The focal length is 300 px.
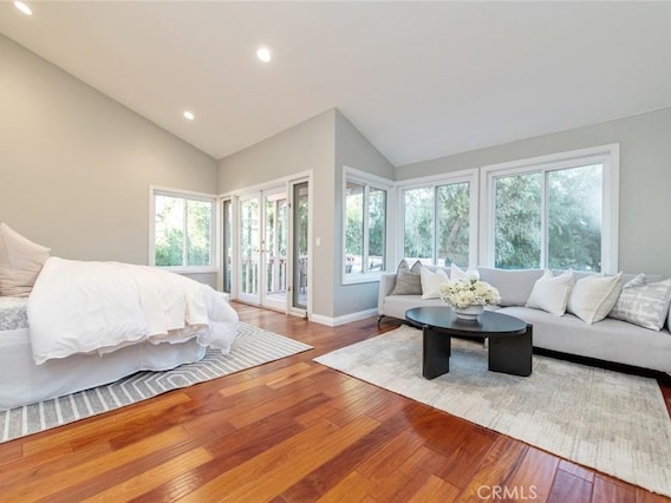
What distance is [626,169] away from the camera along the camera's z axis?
330 cm

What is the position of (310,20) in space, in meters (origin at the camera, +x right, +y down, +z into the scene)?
(-0.25, -2.17, 2.81)

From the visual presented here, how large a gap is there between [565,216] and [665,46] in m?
1.74

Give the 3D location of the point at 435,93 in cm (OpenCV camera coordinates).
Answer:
(113, -181, 348)

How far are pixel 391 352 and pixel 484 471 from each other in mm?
1542

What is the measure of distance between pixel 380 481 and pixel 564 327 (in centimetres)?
237

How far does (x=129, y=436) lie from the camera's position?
1589 mm

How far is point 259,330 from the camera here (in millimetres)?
3700

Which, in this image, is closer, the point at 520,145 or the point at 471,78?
the point at 471,78

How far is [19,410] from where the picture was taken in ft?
5.85

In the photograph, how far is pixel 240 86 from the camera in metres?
3.86

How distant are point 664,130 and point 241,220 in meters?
5.72

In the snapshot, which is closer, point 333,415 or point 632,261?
point 333,415

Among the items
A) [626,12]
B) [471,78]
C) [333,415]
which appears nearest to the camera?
[333,415]

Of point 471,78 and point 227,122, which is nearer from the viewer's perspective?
point 471,78

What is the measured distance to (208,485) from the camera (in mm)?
1273

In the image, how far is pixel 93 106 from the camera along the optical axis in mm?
4514

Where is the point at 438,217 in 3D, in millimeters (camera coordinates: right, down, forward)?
(1600, -531, 4755)

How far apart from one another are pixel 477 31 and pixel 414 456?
330 cm

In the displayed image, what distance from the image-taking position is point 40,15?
133 inches

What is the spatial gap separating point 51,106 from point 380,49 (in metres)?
4.67

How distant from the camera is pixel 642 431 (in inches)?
68.7

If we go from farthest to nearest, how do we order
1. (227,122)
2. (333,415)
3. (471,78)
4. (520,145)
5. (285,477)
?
(227,122) → (520,145) → (471,78) → (333,415) → (285,477)
